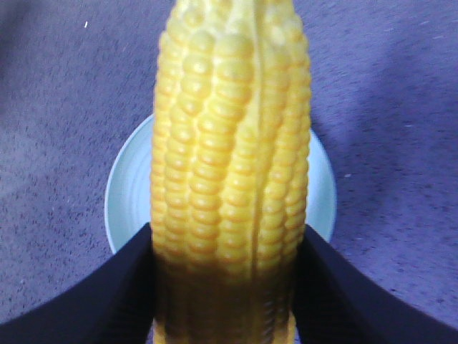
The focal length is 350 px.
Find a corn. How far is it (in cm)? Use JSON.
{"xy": [231, 137], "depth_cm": 8.4}
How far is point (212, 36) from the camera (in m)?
0.082
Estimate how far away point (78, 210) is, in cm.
35.1
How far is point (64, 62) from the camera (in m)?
0.430
